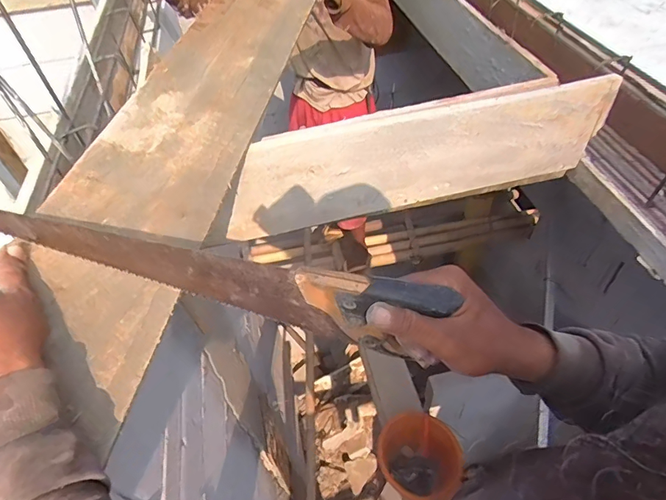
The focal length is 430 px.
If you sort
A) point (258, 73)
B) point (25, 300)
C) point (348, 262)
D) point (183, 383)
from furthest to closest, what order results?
point (348, 262) > point (183, 383) > point (258, 73) > point (25, 300)

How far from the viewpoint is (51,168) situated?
2.162 ft

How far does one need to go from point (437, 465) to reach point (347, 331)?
1227mm

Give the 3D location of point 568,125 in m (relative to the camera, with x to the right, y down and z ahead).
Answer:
(0.423, -0.223, 0.766)

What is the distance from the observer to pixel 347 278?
1.184 ft

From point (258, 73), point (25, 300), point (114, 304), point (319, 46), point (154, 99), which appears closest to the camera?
point (25, 300)

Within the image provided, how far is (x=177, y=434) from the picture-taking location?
774 millimetres

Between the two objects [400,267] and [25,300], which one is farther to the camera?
[400,267]

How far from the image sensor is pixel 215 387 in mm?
1106

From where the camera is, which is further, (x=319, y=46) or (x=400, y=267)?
(x=400, y=267)

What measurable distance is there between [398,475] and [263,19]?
1376 millimetres

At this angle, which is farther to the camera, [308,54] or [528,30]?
[308,54]

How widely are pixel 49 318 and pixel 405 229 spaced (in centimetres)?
218.7

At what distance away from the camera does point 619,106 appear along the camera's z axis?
775 mm

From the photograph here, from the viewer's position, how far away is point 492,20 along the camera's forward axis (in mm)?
1010

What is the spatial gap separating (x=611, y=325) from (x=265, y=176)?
1994 millimetres

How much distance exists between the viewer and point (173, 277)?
426mm

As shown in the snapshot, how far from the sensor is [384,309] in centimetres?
34.5

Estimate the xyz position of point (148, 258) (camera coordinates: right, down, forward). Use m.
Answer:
(-0.174, 0.008, 0.404)

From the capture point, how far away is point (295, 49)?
149.1 cm

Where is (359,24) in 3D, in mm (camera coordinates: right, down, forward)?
(72, -603, 1142)

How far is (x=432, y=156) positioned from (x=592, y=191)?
1.130 ft

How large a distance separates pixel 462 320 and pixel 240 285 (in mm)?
204
